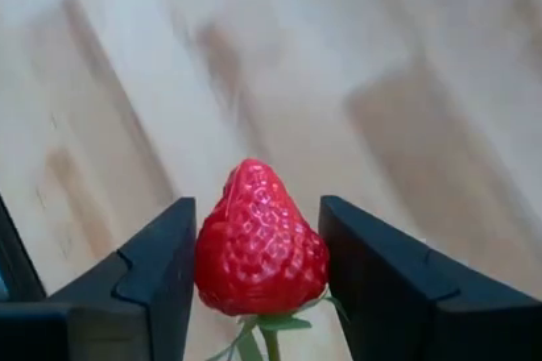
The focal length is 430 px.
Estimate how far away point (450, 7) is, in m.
0.179
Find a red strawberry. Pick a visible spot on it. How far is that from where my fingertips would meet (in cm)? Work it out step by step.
Where the fingertips would meet: pixel (265, 211), depth ≈ 10.9 cm
Red strawberry: pixel (260, 250), depth ≈ 8.4 cm
Forward = object depth − fingertip depth = 8.4 − 10.9 = -2.5 cm
Right of the fingertips ≈ -0.3 cm
Down from the fingertips ≈ 0.4 cm
Total distance = √(forward² + right² + down²) = √((-2.5)² + (-0.3)² + 0.4²) = 2.5 cm
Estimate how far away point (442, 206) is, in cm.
18.1
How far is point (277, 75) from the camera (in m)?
0.198
